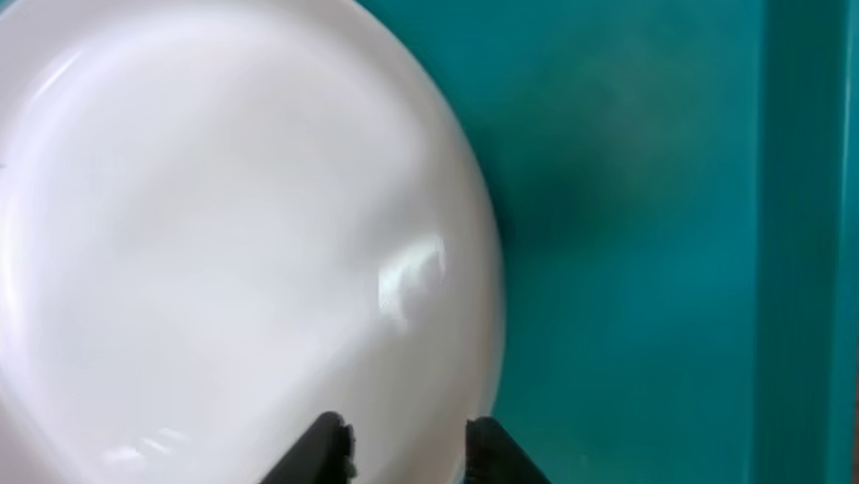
Q1. From the tips of the fingers, how far is it to the teal tray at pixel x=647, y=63, in millimetres? Just the number.
A1. 111

